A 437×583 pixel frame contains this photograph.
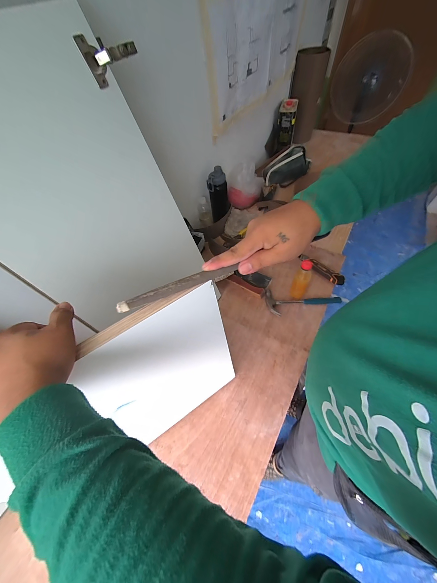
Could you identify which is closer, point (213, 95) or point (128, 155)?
point (128, 155)

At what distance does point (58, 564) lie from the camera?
12.7 cm

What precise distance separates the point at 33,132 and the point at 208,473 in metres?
0.804

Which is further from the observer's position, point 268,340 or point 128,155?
point 268,340

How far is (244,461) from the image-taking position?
54.2 cm

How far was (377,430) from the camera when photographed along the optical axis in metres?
0.191

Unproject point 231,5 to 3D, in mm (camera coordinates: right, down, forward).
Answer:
(39, -859, 640)

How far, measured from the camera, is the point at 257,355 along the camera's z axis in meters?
0.682

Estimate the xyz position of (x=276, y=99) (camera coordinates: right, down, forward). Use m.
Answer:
(0.288, -0.955, 1.063)

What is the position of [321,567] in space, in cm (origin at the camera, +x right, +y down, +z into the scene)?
(7.2, 19.3, 14.9)

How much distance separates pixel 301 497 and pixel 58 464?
1.232m

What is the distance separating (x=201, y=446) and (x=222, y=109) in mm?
1123

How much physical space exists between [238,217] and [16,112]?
2.663 ft

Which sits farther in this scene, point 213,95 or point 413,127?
point 213,95

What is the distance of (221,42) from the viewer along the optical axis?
66.2cm

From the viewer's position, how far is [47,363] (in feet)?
0.663

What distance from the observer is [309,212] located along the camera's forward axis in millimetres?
269

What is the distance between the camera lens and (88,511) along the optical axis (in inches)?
5.46

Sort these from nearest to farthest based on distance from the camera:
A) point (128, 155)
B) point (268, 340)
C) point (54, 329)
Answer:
point (54, 329), point (128, 155), point (268, 340)

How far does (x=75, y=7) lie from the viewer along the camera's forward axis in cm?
31.1

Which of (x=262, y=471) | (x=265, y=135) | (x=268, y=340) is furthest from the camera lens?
(x=265, y=135)

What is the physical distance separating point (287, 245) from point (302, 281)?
1.538ft

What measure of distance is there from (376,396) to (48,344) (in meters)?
0.321
